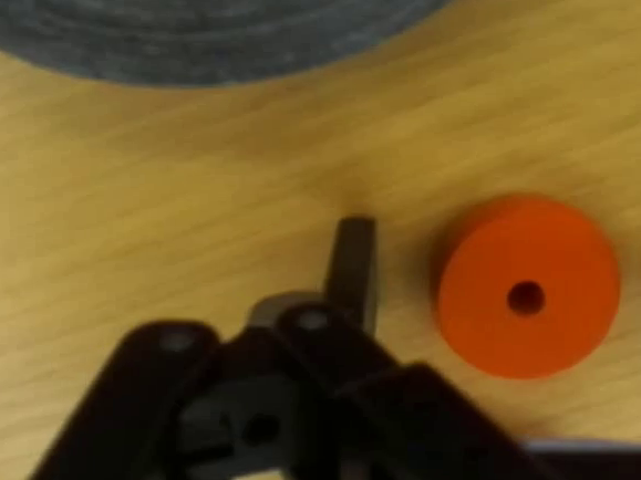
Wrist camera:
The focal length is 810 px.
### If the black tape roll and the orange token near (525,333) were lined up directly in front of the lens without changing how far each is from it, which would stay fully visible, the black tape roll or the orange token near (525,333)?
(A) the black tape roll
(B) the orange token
(A)

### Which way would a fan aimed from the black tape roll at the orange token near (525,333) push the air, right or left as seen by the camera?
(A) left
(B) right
(B)

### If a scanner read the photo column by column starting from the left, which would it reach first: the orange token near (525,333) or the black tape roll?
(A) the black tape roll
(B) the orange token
(A)

